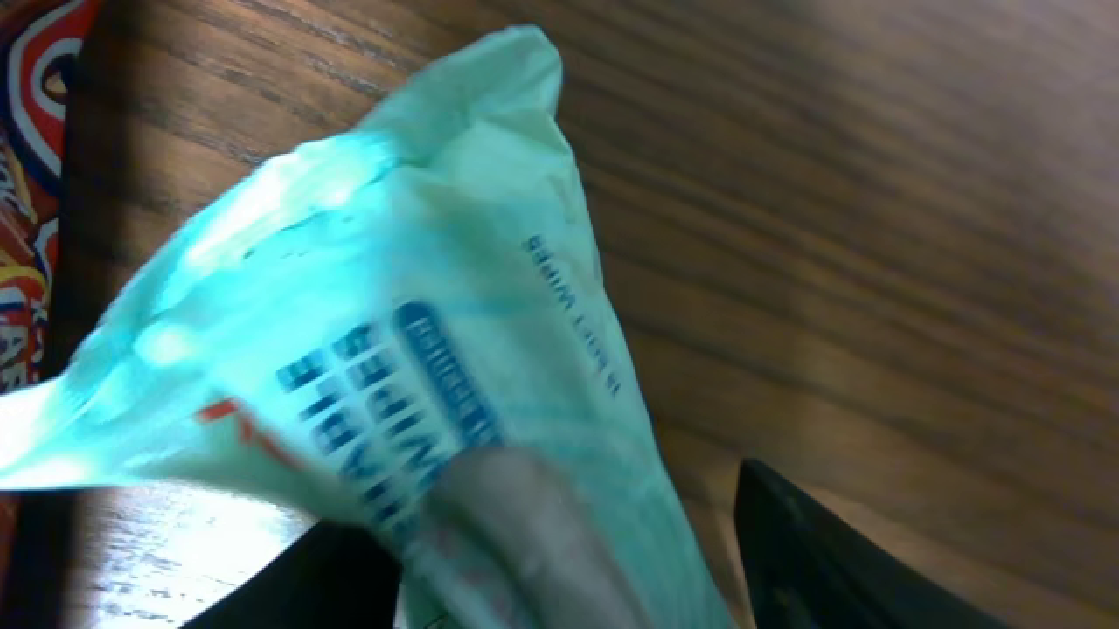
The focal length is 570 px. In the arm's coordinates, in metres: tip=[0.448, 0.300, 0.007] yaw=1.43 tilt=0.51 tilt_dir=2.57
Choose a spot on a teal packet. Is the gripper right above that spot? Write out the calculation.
Teal packet: pixel (362, 329)
Where the gripper would land: (553, 520)
Offset right in the image ~ -0.028 m
Offset up in the image ~ 0.032 m
Image right, in the arm's axes = (cos(yaw), sin(yaw)) = (cos(1.43), sin(1.43)) = (0.140, 0.990)
Image up, in the arm's axes = (-sin(yaw), cos(yaw)) = (-0.990, 0.140)
Move = offset right * image right + offset up * image up = -0.028 * (0.140, 0.990) + 0.032 * (-0.990, 0.140) = (-0.036, -0.023) m
Target = tip + move = (0.448, 0.300) + (-0.036, -0.023) = (0.412, 0.277) m
Length of the move = sqrt((-0.036)**2 + (-0.023)**2) = 0.043 m
Lined up (within 0.02 m)? 0.043 >= 0.02, so no
